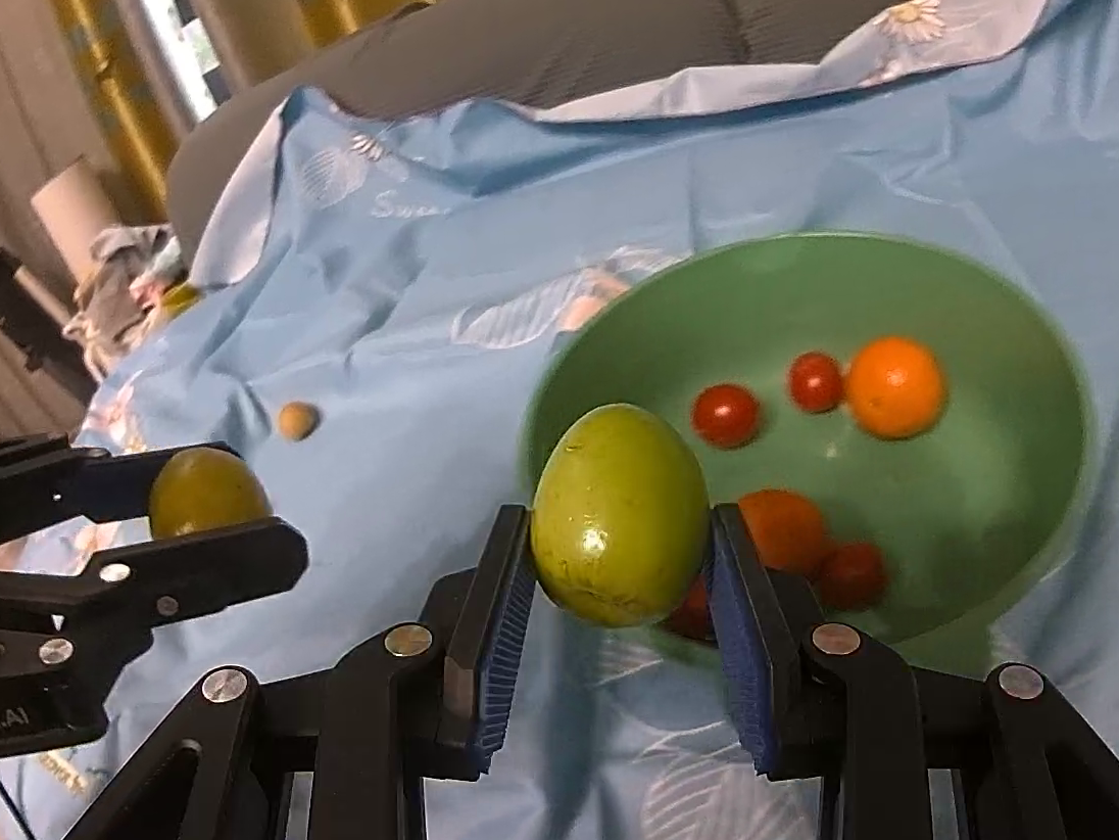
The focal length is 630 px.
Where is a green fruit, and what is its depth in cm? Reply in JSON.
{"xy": [621, 500], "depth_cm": 10.1}
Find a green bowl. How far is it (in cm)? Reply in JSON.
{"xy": [967, 509], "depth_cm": 22.5}
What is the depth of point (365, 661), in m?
0.07
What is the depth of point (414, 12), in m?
0.65
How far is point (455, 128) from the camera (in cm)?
57.1
